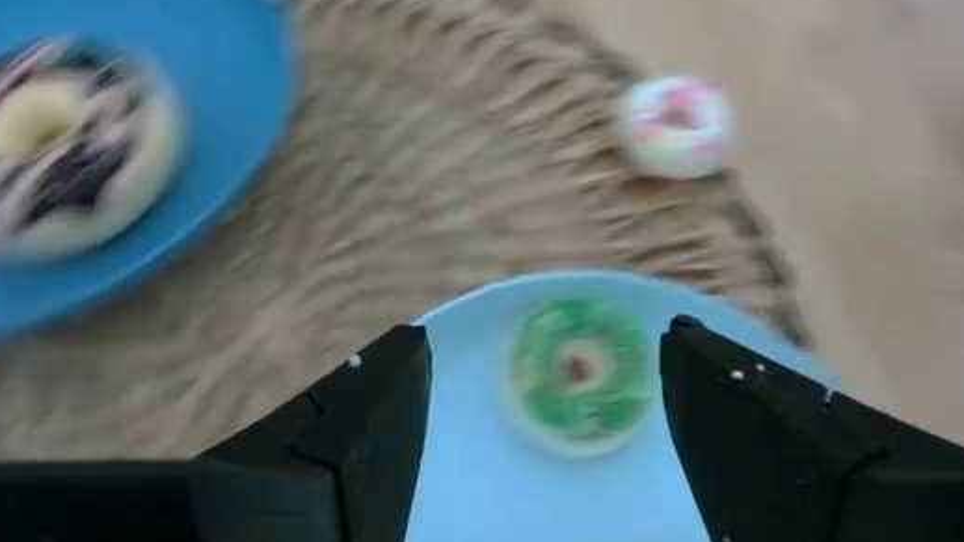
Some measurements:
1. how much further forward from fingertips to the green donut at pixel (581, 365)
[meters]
0.065 meters
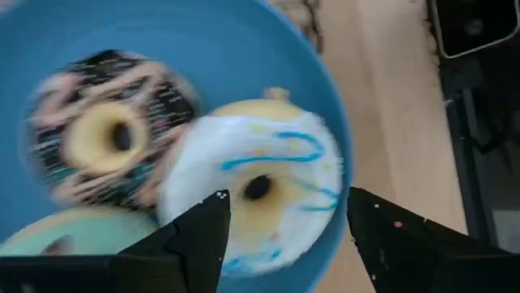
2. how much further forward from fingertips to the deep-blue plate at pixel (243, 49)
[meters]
0.045 meters
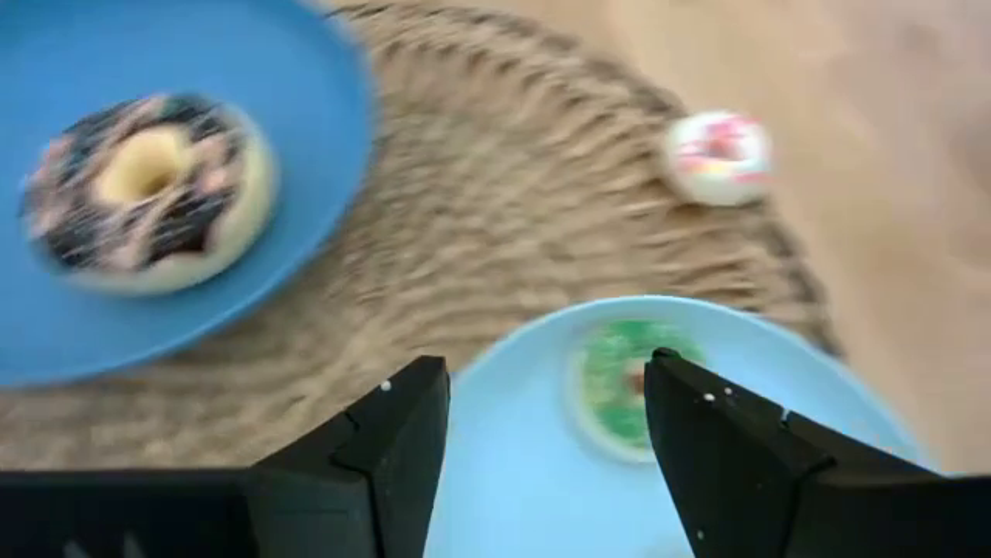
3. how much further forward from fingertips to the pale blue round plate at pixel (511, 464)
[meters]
0.044 meters
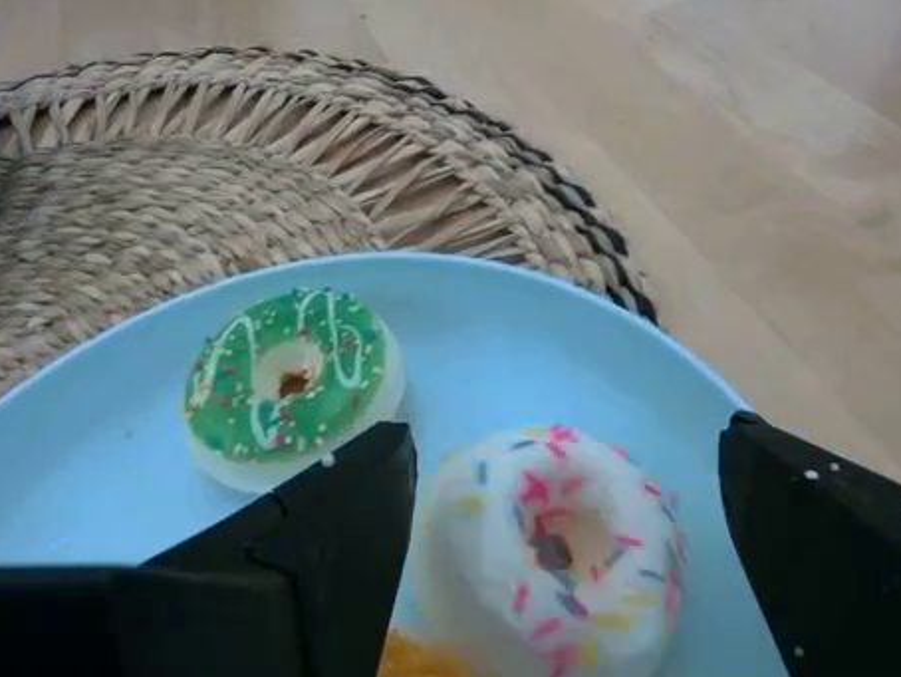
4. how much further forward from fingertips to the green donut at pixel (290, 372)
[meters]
0.031 meters
